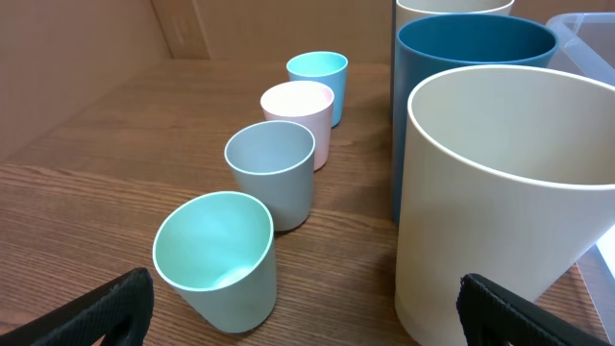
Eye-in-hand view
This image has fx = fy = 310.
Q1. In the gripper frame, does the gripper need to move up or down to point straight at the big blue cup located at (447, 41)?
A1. Up.

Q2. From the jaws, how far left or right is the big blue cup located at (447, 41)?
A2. Right 10 centimeters.

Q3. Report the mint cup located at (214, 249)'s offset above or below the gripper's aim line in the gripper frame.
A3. Down 9 centimeters.

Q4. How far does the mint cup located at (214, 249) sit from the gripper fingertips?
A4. 17 centimeters.

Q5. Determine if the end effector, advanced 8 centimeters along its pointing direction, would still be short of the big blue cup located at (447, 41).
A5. Yep.

